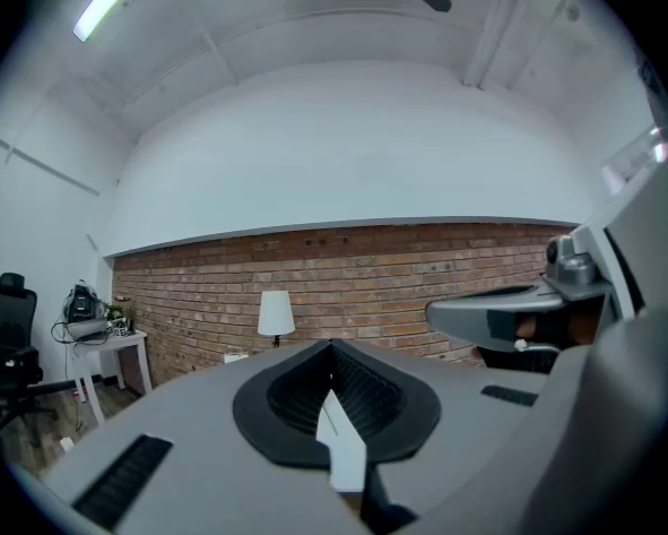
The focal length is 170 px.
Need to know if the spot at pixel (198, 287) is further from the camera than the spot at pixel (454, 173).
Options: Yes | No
Yes
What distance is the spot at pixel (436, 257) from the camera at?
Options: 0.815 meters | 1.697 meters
0.815 meters
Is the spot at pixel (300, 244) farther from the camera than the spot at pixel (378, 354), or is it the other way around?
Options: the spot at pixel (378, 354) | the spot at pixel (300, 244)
the spot at pixel (300, 244)
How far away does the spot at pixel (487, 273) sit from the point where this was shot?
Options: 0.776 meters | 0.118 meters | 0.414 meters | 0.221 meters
0.776 meters
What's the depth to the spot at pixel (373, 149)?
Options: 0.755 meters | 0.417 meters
0.755 meters
